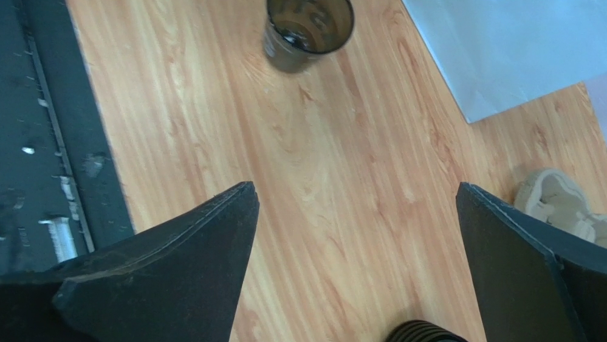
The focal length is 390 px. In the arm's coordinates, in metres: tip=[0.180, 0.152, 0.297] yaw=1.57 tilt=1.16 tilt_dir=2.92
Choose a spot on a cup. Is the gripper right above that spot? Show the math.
Cup: pixel (308, 26)
Where the gripper would land: (236, 219)
Gap right in the image ≈ 0.066 m
Gap up in the image ≈ 0.221 m
Image right, in the arm's axes = (cos(yaw), sin(yaw)) = (cos(1.57), sin(1.57)) = (0.001, 1.000)
Image up, in the arm's axes = (-sin(yaw), cos(yaw)) = (-1.000, 0.001)
Move = gap right * image right + gap up * image up = 0.066 * (0.001, 1.000) + 0.221 * (-1.000, 0.001) = (-0.221, 0.066) m
Goal = tip + move = (0.180, 0.152) + (-0.221, 0.066) = (-0.041, 0.218) m
Length of the move = sqrt((-0.221)^2 + 0.066^2) = 0.231 m
Lined up (within 0.02 m)? 0.231 >= 0.02, so no
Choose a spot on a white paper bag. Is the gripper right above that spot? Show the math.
White paper bag: pixel (544, 5)
Where the gripper would land: (236, 219)
Gap right in the image ≈ 0.247 m
Gap up in the image ≈ 0.200 m
Image right, in the arm's axes = (cos(yaw), sin(yaw)) = (cos(1.57), sin(1.57)) = (0.001, 1.000)
Image up, in the arm's axes = (-sin(yaw), cos(yaw)) = (-1.000, 0.001)
Move = gap right * image right + gap up * image up = 0.247 * (0.001, 1.000) + 0.200 * (-1.000, 0.001) = (-0.200, 0.247) m
Goal = tip + move = (0.180, 0.152) + (-0.200, 0.247) = (-0.020, 0.399) m
Length of the move = sqrt((-0.200)^2 + 0.247^2) = 0.318 m
Lined up (within 0.02 m)? 0.318 >= 0.02, so no
